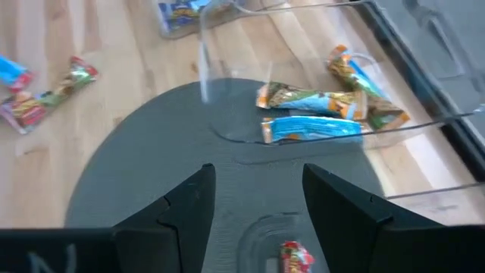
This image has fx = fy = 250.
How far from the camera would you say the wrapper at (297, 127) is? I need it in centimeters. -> The camera is 29.0cm from the wrapper at (297, 127).
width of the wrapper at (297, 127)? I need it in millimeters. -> Just about 28mm.
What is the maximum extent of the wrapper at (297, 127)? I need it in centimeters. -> 11.7cm, roughly.
